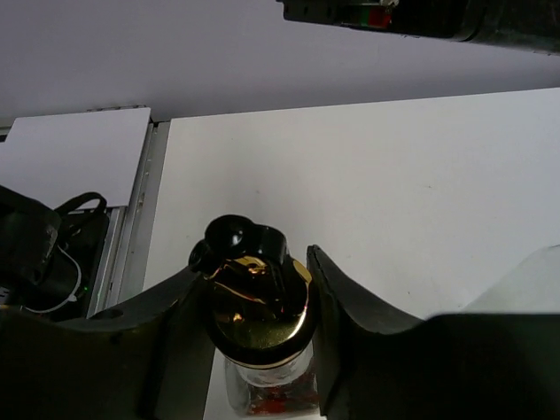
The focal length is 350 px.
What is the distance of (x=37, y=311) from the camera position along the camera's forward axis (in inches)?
13.98

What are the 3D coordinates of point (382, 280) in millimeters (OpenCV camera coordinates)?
(112, 77, 378)

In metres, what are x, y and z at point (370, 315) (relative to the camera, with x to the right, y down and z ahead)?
(0.020, 0.023, 0.076)

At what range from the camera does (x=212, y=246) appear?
0.09 meters

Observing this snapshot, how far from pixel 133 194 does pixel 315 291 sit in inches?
16.72

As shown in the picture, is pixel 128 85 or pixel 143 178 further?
pixel 128 85

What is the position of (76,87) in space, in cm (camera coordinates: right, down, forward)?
(-30.8, -18.6, 52.3)

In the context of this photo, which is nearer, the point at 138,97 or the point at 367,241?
the point at 367,241

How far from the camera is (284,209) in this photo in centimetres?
43.6

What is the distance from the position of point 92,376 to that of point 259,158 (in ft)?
1.47

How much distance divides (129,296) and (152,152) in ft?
0.73

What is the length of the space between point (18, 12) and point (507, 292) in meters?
0.66

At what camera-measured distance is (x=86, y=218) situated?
0.43m

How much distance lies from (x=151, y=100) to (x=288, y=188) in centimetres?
27.6

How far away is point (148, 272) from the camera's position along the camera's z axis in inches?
15.78

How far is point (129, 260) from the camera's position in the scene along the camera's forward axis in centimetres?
42.3

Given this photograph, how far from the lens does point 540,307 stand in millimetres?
351

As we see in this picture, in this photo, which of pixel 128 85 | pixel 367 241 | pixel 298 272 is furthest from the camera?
pixel 128 85

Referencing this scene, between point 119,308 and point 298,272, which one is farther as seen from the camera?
point 298,272

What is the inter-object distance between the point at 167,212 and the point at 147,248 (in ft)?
0.17

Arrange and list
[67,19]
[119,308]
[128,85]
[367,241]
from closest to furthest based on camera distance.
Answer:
[119,308]
[367,241]
[67,19]
[128,85]

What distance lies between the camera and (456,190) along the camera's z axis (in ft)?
1.43

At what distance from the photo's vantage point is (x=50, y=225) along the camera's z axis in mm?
311
